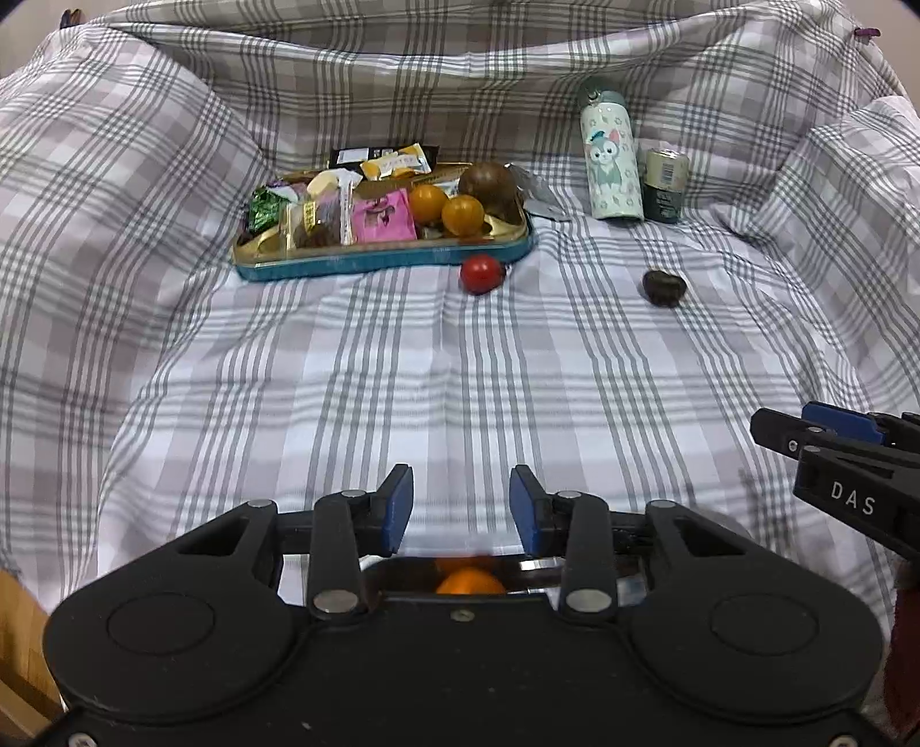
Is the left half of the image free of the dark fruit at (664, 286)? yes
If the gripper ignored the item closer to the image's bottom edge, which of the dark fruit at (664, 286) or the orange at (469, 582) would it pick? the dark fruit
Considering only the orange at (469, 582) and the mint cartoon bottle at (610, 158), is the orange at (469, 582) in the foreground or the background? the foreground
